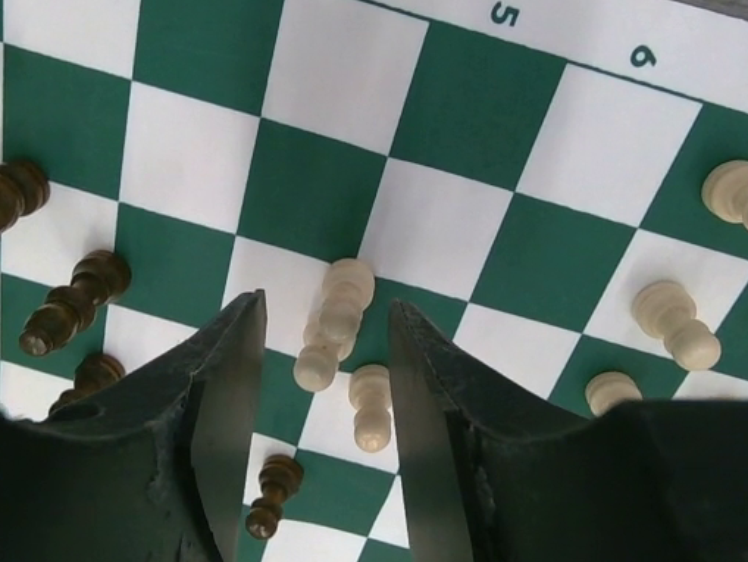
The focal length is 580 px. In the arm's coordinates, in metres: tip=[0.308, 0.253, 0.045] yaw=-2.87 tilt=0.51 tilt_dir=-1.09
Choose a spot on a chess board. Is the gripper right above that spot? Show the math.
Chess board: at (259, 86)
Going straight down, the gripper lands at: (325, 305)
Gap right in the picture ≈ -0.020 m
Gap up in the picture ≈ 0.054 m
Picture right, in the arm's axes = (cos(yaw), sin(yaw)) = (cos(-2.87), sin(-2.87)) = (-0.963, -0.268)
Picture up, in the arm's axes = (-sin(yaw), cos(yaw)) = (0.268, -0.963)
Move = gap right × picture right + gap up × picture up = -0.020 × (-0.963, -0.268) + 0.054 × (0.268, -0.963) = (0.034, -0.047) m
Target = tip + move = (0.308, 0.253) + (0.034, -0.047) = (0.342, 0.206) m
Distance to move = √(0.034² + (-0.047)²) = 0.058 m
Lined up (within 0.02 m)? 0.058 ≥ 0.02, so no
